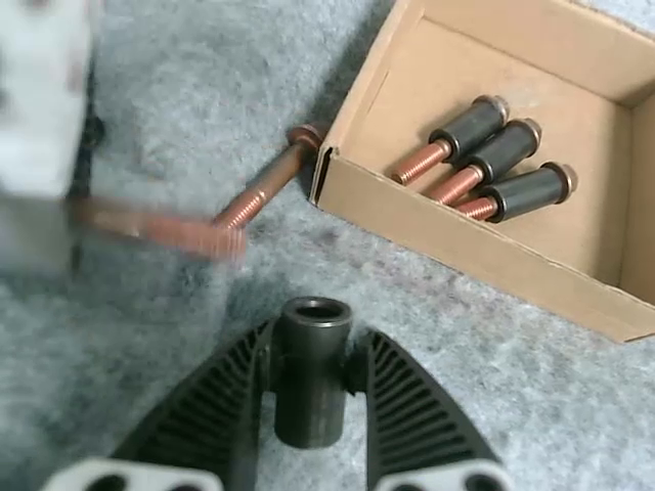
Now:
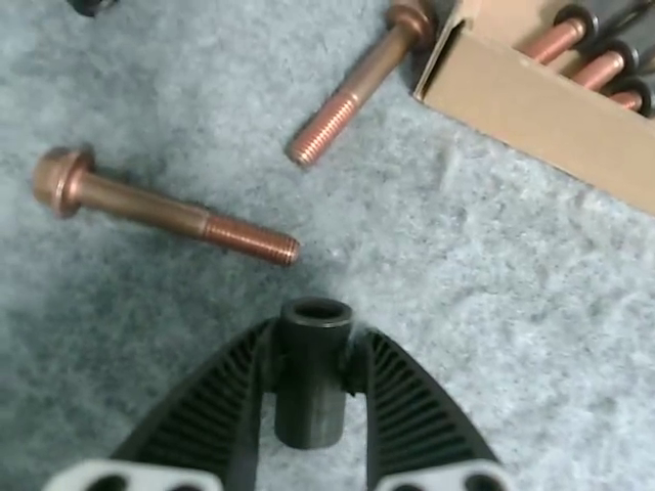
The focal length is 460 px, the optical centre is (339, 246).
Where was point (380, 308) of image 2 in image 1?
hidden
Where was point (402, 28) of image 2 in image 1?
[302, 145]
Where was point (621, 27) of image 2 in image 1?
[481, 145]
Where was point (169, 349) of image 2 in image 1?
hidden
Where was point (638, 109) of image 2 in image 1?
[493, 213]
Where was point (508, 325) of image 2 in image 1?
hidden
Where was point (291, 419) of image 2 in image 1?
on the gripper
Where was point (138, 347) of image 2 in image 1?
hidden
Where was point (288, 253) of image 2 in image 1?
hidden
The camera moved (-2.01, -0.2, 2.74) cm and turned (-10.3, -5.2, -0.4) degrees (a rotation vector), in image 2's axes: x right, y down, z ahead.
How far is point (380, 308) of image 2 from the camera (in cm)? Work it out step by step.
In image 1: hidden, so can't triangulate
Estimated depth ≈ 14.3 cm
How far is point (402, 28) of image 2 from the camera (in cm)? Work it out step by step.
In image 1: (302, 145)
Lens distortion: small
Corrected for the turn = (302, 145) rotated by (10.3, 5.2, 0.4) degrees = (344, 54)
Parallax in x = 344 − 402 = -58 px
Pixels from centre = 344 − 339 = 5 px
Depth = (focal length × move right − pixels from centre × move ahead) ÷ parallax = (460 × (-2.01) − 5 × 2.74) ÷ (-58) = (-924.6 − 13.7) ÷ (-58) = -938.3 ÷ (-58) = 16.2 cm
